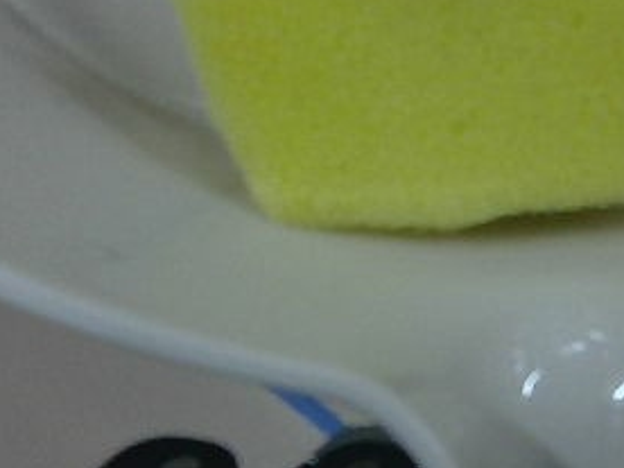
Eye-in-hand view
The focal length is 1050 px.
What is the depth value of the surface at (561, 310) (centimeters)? Approximately 13.1 centimeters.
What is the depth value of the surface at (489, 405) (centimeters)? Approximately 12.2 centimeters.
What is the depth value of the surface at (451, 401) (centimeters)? Approximately 12.0 centimeters.
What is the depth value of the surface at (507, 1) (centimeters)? Approximately 13.0 centimeters.
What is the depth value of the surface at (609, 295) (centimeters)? Approximately 13.2 centimeters.
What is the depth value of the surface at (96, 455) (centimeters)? Approximately 40.8 centimeters.
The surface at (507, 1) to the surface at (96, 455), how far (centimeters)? Approximately 31.6 centimeters.
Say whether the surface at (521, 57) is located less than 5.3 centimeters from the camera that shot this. No.
